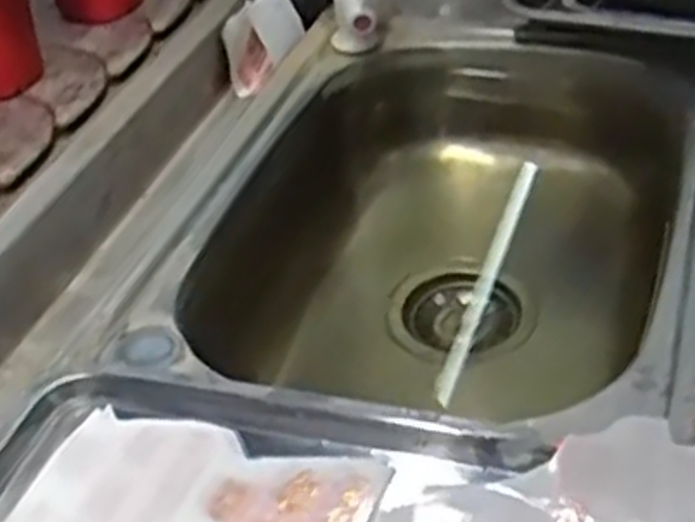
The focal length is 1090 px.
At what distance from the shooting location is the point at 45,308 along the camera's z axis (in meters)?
0.731

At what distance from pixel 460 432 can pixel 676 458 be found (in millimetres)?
103

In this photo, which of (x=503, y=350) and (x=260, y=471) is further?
(x=503, y=350)

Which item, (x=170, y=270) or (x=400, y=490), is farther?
(x=170, y=270)

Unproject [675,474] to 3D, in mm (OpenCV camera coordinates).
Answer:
(151, 99, 501)

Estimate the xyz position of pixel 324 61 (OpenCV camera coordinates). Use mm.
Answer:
(-19, -164, 894)

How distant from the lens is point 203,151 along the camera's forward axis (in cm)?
85.9

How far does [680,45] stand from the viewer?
80.3 cm

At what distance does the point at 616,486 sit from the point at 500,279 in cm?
29.6

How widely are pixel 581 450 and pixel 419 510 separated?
82mm

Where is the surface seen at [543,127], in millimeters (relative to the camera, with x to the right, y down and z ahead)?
(162, -111, 898)

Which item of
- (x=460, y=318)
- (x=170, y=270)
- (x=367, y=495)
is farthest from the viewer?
(x=460, y=318)

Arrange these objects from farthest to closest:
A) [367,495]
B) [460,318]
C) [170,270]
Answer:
1. [460,318]
2. [170,270]
3. [367,495]

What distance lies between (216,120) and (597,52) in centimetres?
31.4

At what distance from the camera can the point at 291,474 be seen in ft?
1.778

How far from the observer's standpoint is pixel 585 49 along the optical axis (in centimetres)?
86.5

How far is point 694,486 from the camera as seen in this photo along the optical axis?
0.497 m

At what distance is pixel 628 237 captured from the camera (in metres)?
0.832

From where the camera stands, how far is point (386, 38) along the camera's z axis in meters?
0.948

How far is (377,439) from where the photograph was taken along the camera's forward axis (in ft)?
1.797

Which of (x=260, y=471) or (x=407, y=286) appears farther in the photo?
(x=407, y=286)

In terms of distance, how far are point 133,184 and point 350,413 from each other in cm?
32.2

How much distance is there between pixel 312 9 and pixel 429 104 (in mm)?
138
